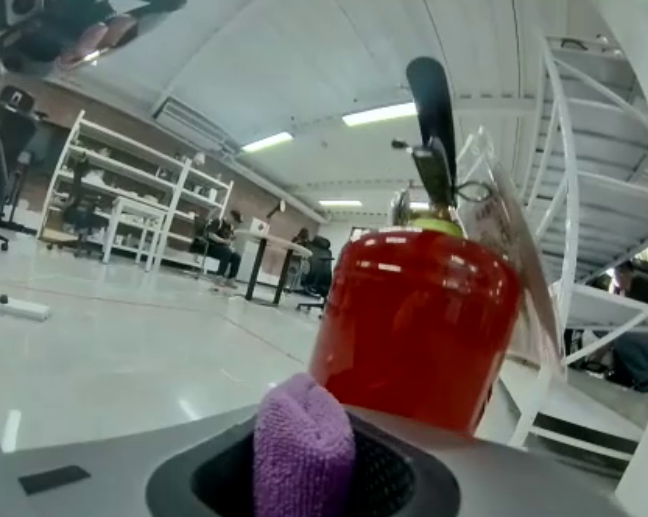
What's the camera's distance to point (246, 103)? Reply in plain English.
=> That's 3.36 m.
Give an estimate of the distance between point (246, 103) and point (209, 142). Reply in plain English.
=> About 1.33 m.
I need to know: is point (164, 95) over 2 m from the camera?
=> yep
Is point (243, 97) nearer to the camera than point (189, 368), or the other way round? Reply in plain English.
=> Point (189, 368) is closest.
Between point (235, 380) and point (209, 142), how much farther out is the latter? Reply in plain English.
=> Around 3.55 m deeper.
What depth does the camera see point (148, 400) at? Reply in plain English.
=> 0.39 m from the camera.
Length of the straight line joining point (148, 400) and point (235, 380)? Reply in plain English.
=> Roughly 0.28 m in a straight line.
